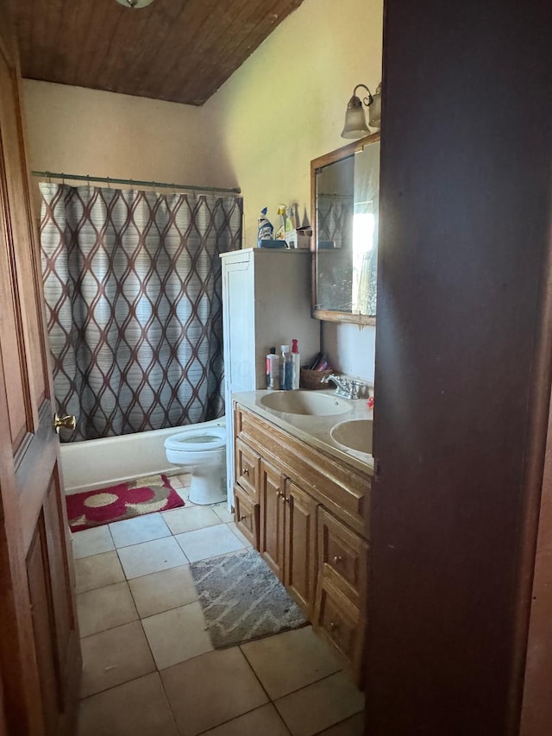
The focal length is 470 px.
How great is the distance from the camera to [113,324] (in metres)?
3.09

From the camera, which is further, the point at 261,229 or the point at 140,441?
the point at 140,441

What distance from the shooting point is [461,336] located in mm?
545

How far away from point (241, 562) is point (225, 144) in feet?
9.04

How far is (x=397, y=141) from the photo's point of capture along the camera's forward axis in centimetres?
61

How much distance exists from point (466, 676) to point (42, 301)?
1.41 m

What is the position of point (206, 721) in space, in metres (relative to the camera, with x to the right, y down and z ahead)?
(-0.22, 1.11, 1.47)

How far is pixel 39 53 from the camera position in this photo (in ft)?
9.04

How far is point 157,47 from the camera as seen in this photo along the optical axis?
272 centimetres

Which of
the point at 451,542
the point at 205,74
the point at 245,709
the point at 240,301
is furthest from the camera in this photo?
the point at 205,74

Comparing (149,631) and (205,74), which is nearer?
(149,631)

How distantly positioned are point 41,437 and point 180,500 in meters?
1.86

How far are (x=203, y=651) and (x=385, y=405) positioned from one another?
1.52 meters

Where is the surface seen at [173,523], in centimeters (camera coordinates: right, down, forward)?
(-58, 88, 266)

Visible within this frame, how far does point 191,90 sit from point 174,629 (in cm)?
334

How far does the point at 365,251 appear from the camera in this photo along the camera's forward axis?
6.82 ft

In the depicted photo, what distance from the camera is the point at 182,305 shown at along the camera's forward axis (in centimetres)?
325

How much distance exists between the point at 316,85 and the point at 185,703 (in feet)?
8.65

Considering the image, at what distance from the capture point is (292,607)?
1961mm

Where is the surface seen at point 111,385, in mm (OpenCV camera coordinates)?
(-1104, 116, 3143)

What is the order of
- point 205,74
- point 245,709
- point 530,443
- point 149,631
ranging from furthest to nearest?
point 205,74 → point 149,631 → point 245,709 → point 530,443

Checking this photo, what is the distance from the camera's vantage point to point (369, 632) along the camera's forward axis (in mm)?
751

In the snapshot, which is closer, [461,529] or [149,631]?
[461,529]
